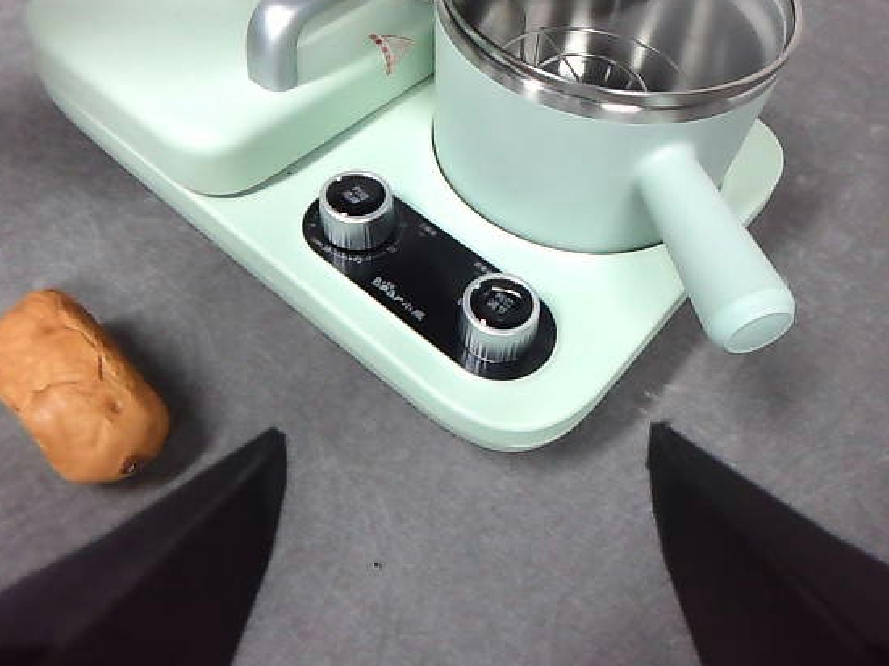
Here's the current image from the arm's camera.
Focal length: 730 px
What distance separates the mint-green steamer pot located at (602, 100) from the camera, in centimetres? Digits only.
27.6
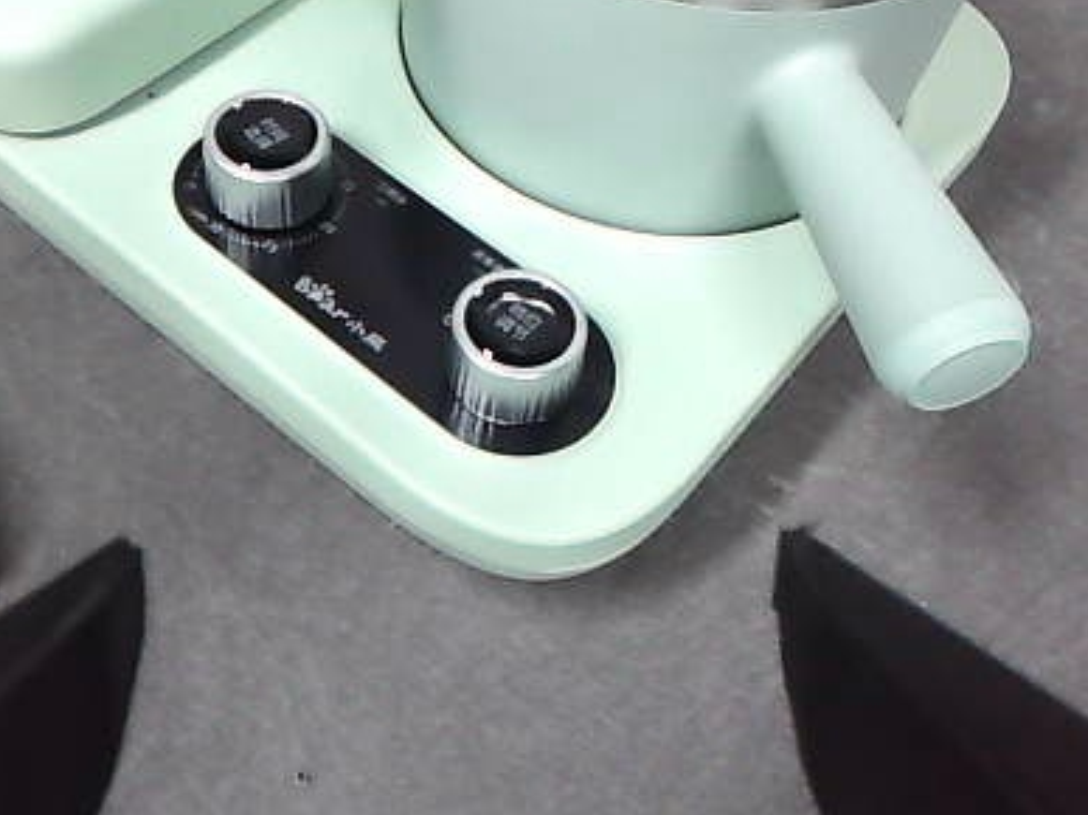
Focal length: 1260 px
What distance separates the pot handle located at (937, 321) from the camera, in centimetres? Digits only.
25.1
